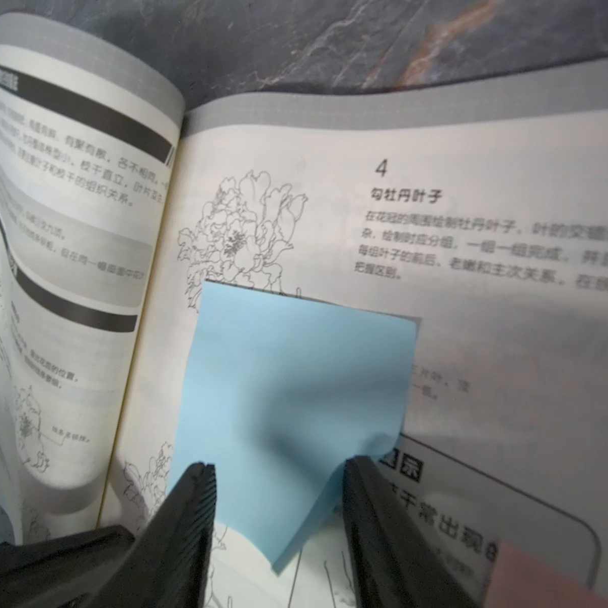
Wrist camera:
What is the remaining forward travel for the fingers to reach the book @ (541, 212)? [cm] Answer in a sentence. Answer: In the gripper's forward direction, the gap from the tips to the book @ (541, 212) measures 1.9 cm.
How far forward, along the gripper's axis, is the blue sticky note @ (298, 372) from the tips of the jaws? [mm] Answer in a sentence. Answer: The forward distance from the fingertips along the tool axis to the blue sticky note @ (298, 372) is 25 mm.
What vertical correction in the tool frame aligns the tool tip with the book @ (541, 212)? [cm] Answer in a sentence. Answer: The up/down offset of the book @ (541, 212) from the tool axis, in the tool frame, is 6.8 cm up.
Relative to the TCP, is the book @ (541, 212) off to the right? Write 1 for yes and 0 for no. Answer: 1
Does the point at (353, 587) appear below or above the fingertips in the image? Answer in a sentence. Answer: The point at (353, 587) appears below the fingertips in the image.
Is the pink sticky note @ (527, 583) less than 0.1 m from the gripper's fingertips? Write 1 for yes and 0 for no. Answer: 1
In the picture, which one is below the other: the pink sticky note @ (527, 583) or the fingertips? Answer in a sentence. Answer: In the picture, the pink sticky note @ (527, 583) is below the fingertips.
